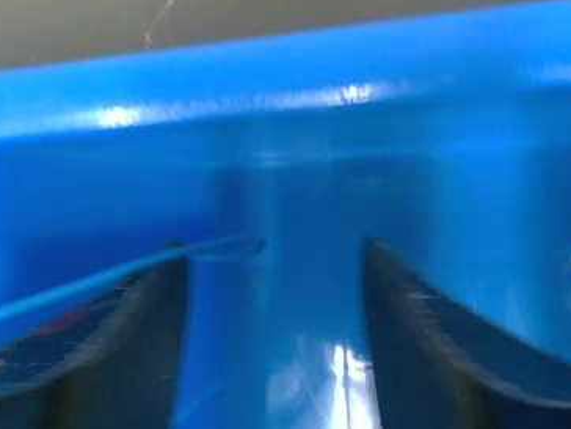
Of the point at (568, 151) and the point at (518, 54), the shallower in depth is the point at (518, 54).
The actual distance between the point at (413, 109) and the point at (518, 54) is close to 1.9 centimetres.
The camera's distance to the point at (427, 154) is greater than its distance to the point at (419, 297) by 8.4 centimetres.
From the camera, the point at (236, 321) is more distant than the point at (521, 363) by 13.2 centimetres.
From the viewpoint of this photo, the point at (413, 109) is 9.5 centimetres away.
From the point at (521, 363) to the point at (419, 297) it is 2.9 centimetres.
